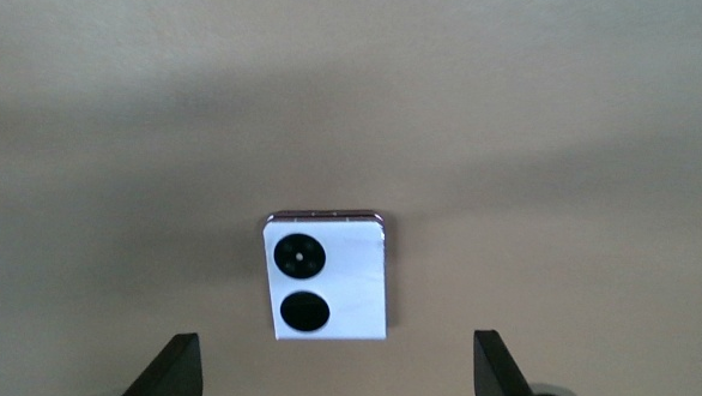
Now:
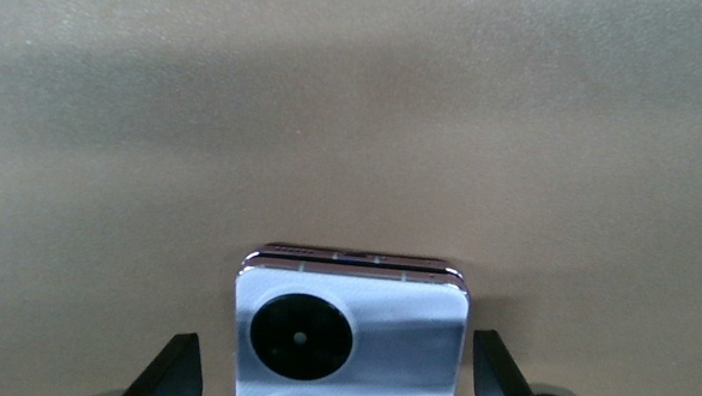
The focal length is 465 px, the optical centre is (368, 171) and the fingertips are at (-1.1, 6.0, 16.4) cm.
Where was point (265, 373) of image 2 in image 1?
[283, 278]
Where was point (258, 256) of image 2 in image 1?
[273, 218]
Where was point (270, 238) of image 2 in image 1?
[278, 208]
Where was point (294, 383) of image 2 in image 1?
[299, 282]
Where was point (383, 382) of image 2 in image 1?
[346, 277]
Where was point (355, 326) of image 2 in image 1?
[326, 248]
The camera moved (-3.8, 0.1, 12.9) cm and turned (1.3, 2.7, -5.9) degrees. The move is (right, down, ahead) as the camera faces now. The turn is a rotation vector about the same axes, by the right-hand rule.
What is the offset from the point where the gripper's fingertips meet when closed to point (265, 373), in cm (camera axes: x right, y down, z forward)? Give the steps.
In image 1: (283, 278)
Lens distortion: small
Corrected for the turn = (283, 278) rotated by (-1.3, -2.7, 5.9) degrees = (248, 280)
Disparity in y = 280 − 373 = -93 px
Pixels from centre = 280 − 171 = 109 px
Depth = (focal length × move down − pixels from centre × move ahead) / disparity = (465 × 0.1 − 109 × 12.9) / (-93) = (46.5 − 1406.1) / (-93) = -1359.6 / (-93) = 14.6 cm
Right of the camera = (x − centre x) × depth / focal length = (265 − 368) × 14.6 / 465 = -3.2 cm
Down from the camera = (y − centre y) × depth / focal length = (373 − 171) × 14.6 / 465 = 6.3 cm
Offset = (right, down, depth) − fingertips = (-3.2, 6.3, 14.6) − (-1.1, 6.0, 16.4) = (-2.1, 0.3, -1.8) cm
If I closed now, would that point be between the fingertips? maybe
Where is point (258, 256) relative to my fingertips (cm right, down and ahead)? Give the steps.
In image 1: (273, 218)
Lens distortion: small
Corrected for the turn = (273, 218) rotated by (-1.3, -2.7, 5.9) degrees = (245, 218)
Disparity in y = 218 − 256 = -38 px
Pixels from centre = 218 − 171 = 47 px
Depth = (focal length × move down − pixels from centre × move ahead) / disparity = (465 × 0.1 − 47 × 12.9) / (-38) = (46.5 − 606.3) / (-38) = -559.8 / (-38) = 14.7 cm
Right of the camera = (x − centre x) × depth / focal length = (258 − 368) × 14.7 / 465 = -3.5 cm
Down from the camera = (y − centre y) × depth / focal length = (256 − 171) × 14.7 / 465 = 2.7 cm
Offset = (right, down, depth) − fingertips = (-3.5, 2.7, 14.7) − (-1.1, 6.0, 16.4) = (-2.4, -3.3, -1.7) cm
If I closed now, would that point be between the fingertips? no
